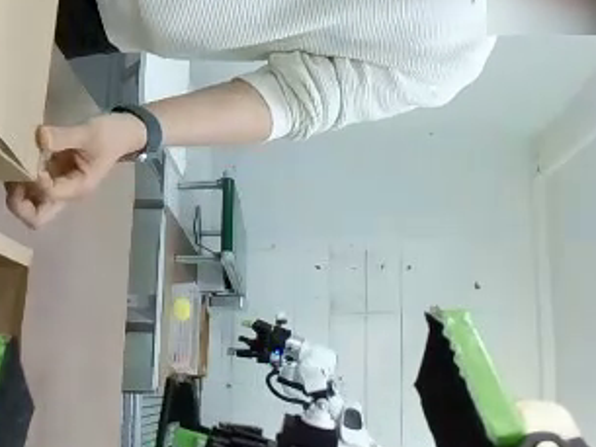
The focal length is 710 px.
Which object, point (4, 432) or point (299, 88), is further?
point (299, 88)

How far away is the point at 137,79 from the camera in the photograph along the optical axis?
1488 mm

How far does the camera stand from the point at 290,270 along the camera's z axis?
14.063ft

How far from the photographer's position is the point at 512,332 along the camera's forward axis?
4.271 metres

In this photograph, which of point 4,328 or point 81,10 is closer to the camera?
point 4,328

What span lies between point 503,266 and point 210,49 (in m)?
3.819

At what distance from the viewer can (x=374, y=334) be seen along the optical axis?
165.20 inches

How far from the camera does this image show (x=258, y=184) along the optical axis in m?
4.438

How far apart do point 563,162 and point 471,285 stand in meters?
0.980

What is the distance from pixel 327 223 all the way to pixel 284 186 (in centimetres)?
35.8

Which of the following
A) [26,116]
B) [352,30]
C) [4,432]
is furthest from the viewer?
[352,30]

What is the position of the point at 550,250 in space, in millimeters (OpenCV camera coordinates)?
(1666, 200, 4489)

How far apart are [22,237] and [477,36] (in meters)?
0.613

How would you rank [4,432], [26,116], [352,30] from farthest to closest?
[352,30] → [26,116] → [4,432]

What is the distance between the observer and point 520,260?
4.428 metres

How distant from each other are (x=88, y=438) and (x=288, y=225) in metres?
3.409

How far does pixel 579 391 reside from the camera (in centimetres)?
389.2

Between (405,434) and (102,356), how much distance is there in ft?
10.736

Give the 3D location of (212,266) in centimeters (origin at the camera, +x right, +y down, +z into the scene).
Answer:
(-32.4, 16.6, 268.6)

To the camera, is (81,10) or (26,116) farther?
(81,10)

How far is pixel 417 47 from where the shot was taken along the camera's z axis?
866mm

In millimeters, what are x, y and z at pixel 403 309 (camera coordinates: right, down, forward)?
(645, 523, 4262)

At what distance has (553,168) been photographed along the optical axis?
450.5cm
